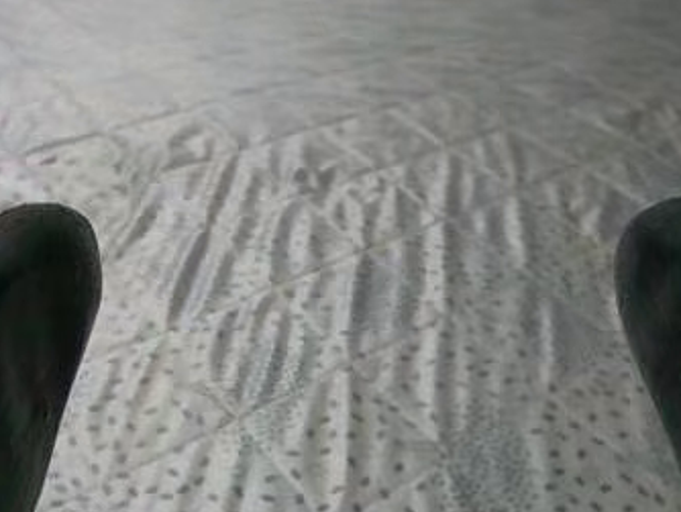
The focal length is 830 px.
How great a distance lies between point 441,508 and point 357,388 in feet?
0.342

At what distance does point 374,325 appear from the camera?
2.099 ft

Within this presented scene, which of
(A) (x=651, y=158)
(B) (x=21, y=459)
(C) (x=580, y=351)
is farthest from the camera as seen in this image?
(A) (x=651, y=158)

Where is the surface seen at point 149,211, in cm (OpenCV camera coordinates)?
(-16.8, -4.0, 72.3)

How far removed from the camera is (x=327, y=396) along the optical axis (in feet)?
1.903

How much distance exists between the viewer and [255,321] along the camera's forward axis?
0.631 meters

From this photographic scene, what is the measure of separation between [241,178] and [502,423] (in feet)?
1.112

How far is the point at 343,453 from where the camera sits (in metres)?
0.543

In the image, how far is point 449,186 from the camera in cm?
79.7

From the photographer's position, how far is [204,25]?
1027mm

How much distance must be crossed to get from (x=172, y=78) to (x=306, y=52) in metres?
0.175

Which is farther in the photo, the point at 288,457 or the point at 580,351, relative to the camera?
the point at 580,351

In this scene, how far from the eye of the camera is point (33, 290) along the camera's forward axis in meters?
0.081

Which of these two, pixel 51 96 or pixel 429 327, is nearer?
pixel 429 327

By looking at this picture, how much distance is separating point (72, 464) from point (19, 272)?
0.476 m

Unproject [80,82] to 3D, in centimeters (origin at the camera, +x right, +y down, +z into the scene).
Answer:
(-28.5, -19.0, 88.7)

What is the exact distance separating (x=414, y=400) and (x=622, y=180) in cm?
38.5

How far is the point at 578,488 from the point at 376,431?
13.2 centimetres

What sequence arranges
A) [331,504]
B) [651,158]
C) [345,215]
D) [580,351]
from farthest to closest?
[651,158] → [345,215] → [580,351] → [331,504]

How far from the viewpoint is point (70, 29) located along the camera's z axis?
0.989 m

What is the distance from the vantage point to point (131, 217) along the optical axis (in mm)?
713

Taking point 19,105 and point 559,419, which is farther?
point 19,105

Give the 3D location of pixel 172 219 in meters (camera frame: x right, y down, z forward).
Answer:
(-0.147, -0.032, 0.718)
